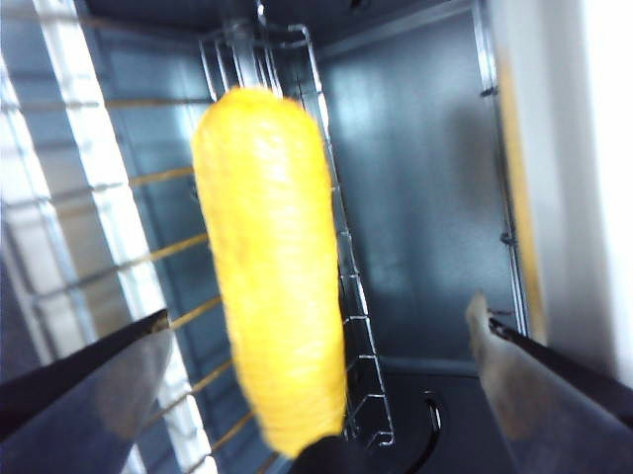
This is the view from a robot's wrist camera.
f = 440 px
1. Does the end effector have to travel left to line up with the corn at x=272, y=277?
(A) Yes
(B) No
A
